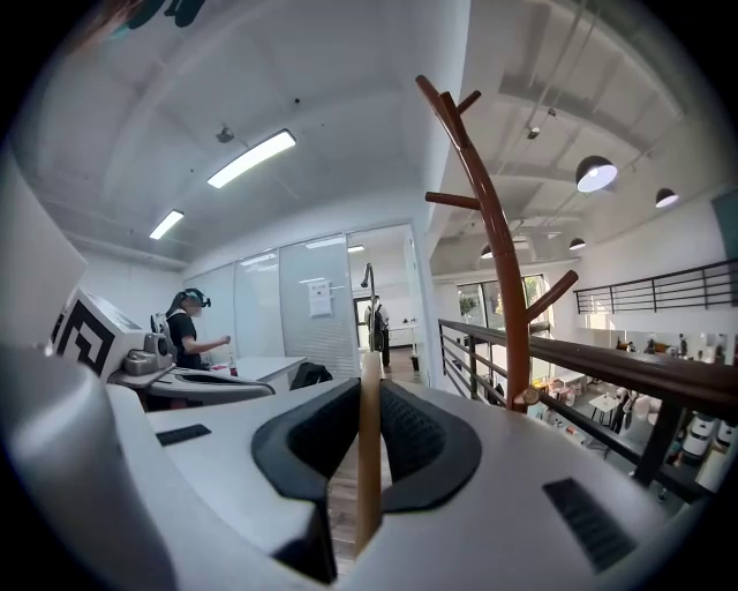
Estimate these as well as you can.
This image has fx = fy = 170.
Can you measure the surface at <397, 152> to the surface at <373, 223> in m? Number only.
1.31
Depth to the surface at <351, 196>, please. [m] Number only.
2.47
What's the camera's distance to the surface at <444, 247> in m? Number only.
5.14
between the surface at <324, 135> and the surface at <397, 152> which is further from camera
surface at <397, 152>
